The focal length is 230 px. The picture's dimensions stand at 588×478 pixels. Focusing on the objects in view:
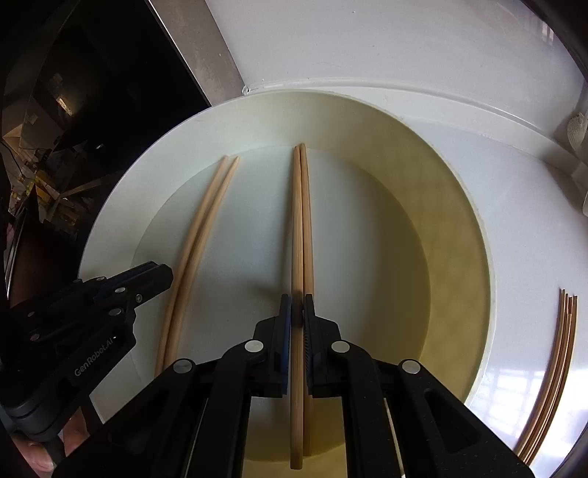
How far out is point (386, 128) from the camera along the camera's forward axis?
11.8 cm

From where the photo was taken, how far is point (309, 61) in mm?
187

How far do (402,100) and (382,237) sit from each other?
0.182 meters

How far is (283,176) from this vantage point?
17.9 centimetres

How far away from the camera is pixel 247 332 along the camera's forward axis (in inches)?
5.46

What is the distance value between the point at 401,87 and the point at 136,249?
0.338 metres

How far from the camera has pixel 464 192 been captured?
0.270 feet

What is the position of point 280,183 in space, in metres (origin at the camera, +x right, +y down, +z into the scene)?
(-0.012, -0.054, 0.177)

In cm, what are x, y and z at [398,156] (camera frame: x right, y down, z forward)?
(6.6, -5.9, 12.3)

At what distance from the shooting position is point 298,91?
13.9 centimetres

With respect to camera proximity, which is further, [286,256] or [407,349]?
[286,256]

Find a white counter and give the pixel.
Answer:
(404, 44)

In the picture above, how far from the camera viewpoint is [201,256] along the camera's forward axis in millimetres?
168

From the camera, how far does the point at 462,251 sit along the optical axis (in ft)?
0.292

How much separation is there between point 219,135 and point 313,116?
0.089m

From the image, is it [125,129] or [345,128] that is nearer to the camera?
[345,128]

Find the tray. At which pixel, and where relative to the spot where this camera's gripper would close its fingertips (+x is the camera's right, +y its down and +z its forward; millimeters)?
[110, 206], offset (-175, -78, 28)

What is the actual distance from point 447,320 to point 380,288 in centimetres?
4.7

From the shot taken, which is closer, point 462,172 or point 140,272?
point 140,272
